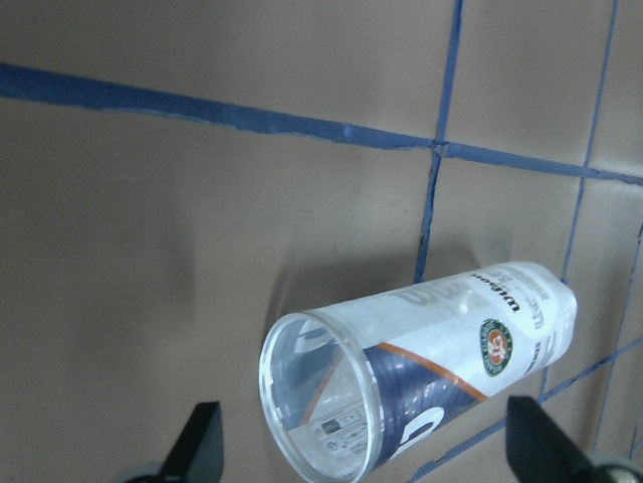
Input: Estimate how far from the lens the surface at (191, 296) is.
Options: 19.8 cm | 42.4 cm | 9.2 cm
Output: 19.8 cm
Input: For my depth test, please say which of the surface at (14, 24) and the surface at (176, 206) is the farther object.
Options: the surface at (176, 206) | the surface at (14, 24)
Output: the surface at (176, 206)
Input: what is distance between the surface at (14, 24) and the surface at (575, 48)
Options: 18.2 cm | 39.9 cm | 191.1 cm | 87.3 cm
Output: 39.9 cm
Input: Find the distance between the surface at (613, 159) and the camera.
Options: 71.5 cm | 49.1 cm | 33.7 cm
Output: 49.1 cm
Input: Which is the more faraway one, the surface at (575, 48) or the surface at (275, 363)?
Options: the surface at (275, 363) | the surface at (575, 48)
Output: the surface at (575, 48)
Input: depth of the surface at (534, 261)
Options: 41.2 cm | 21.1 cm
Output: 41.2 cm
